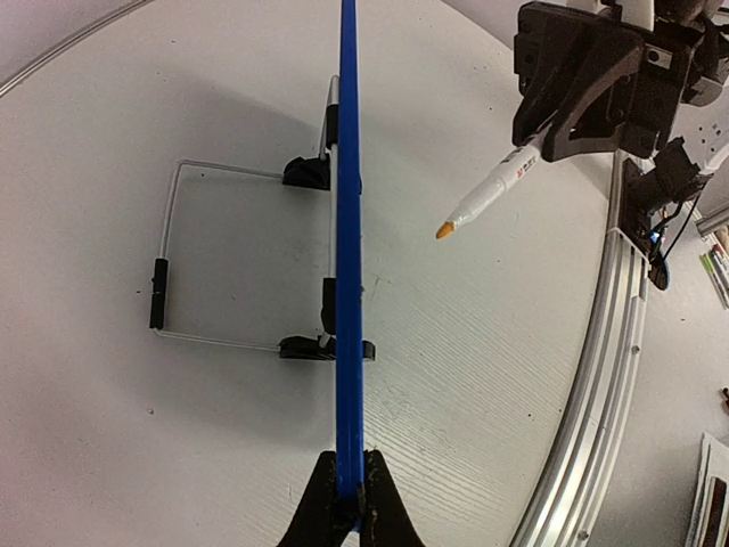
**Question:** Need to know the nearer one: the marker at column 490, row 194 or the spot at column 516, row 196. Answer in JSON.
**Answer:** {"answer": "marker at column 490, row 194"}

**Question:** What depth does the camera see the spot at column 156, row 459 at? In cm, please. Answer in JSON.
**Answer:** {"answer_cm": 23.3}

**Question:** If you stretched a string from the marker at column 490, row 194 straight to the spot at column 156, row 459, how long would it be? In cm, please. Answer in JSON.
**Answer:** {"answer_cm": 27.4}

**Question:** What distance separates the spot at column 628, row 335 from the camera? In cm, please. Answer in JSON.
**Answer:** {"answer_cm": 41.4}

**Question:** The spot at column 427, row 171 is it farther from camera than the spot at column 85, row 137? Answer in JSON.
**Answer:** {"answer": true}

**Question:** How far is the spot at column 195, row 488 from me, looking through this camera? In cm, please. Answer in JSON.
**Answer:** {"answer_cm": 23.4}

**Question:** Estimate depth: the spot at column 654, row 434. In cm, please. Answer in JSON.
**Answer:** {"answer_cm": 38.2}

**Question:** How far is the spot at column 195, row 488 from the spot at column 628, row 335? In cm, please. Answer in JSON.
**Answer:** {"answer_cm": 51.0}

